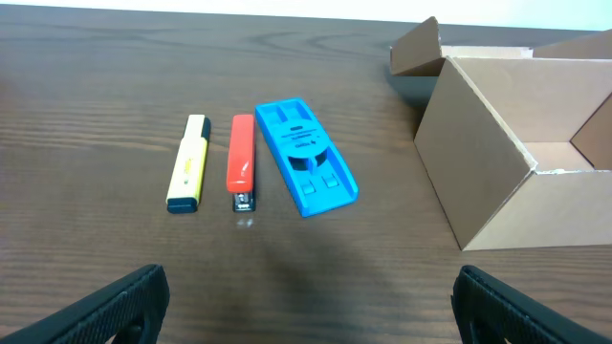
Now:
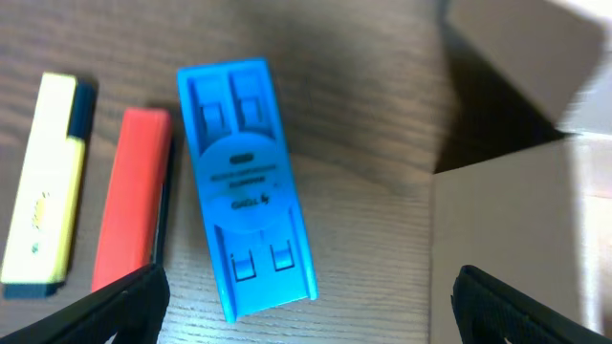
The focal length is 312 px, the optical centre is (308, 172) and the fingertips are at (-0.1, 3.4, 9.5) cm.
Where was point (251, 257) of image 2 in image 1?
[311, 182]
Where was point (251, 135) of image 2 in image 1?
[299, 119]
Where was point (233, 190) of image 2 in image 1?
[295, 140]
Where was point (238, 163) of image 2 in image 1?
[295, 130]
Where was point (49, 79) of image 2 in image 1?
[192, 116]
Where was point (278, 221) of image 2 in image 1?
[323, 163]
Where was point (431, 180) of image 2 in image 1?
[413, 143]
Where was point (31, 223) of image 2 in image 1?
[183, 171]
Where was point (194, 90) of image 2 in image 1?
[265, 110]
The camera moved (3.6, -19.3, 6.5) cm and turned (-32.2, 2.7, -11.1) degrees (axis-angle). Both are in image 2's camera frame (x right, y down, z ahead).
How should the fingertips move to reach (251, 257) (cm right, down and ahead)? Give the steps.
Same point in image 1: (311, 182)
Lens distortion: small
Corrected for the turn = (311, 182) rotated by (32.2, -2.7, 11.1) degrees = (312, -11)
Disparity in y = -11 - 257 = -268 px
Pixels from centre = -11 - 172 = -183 px
Depth = (focal length × move down - pixels from centre × move ahead) / disparity = (312 × (-19.3) - (-183) × 6.5) / (-268) = (-6021.6 - (-1189.5)) / (-268) = -4832.1 / (-268) = 18.0 cm
Right of the camera = (x - centre x) × depth / focal length = (251 - 308) × 18.0 / 312 = -3.3 cm
Down from the camera = (y - centre y) × depth / focal length = (257 - 172) × 18.0 / 312 = 4.9 cm
Offset = (right, down, depth) - fingertips = (-3.3, 4.9, 18.0) - (-0.1, 3.4, 9.5) = (-3.2, 1.5, 8.5) cm
Is that point where the fingertips would close? no
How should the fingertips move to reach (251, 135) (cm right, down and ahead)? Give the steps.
Same point in image 1: (299, 119)
Lens distortion: small
Corrected for the turn = (299, 119) rotated by (32.2, -2.7, 11.1) degrees = (314, -109)
Disparity in y = -109 - 135 = -244 px
Pixels from centre = -109 - 172 = -281 px
Depth = (focal length × move down - pixels from centre × move ahead) / disparity = (312 × (-19.3) - (-281) × 6.5) / (-244) = (-6021.6 - (-1826.5)) / (-244) = -4195.1 / (-244) = 17.2 cm
Right of the camera = (x - centre x) × depth / focal length = (251 - 308) × 17.2 / 312 = -3.1 cm
Down from the camera = (y - centre y) × depth / focal length = (135 - 172) × 17.2 / 312 = -2.0 cm
Offset = (right, down, depth) - fingertips = (-3.1, -2.0, 17.2) - (-0.1, 3.4, 9.5) = (-3.0, -5.4, 7.7) cm
Is that point where the fingertips would close? no
